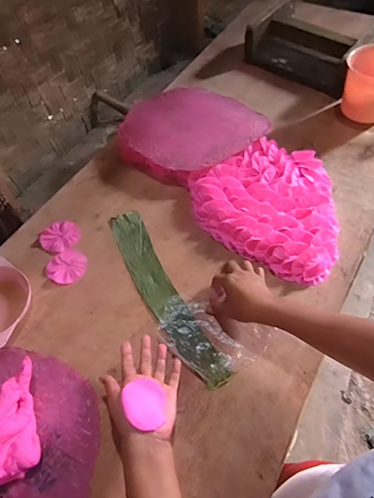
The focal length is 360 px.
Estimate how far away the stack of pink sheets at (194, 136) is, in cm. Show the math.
Endpoints: (119, 151), (271, 125)
Actual span ≈ 36.7 cm
Span in the image = sqrt((271 - 119)^2 + (151 - 125)^2) = 154 px
Distance = focal length * actual span / span in the image = 360 * 36.7 / 154 = 85.8 cm
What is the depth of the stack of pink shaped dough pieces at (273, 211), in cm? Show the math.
Endpoints: (192, 211), (335, 211)
Actual span ≈ 29.6 cm
Span in the image = 335 - 192 = 143 px
Distance = focal length * actual span / span in the image = 360 * 29.6 / 143 = 74.5 cm
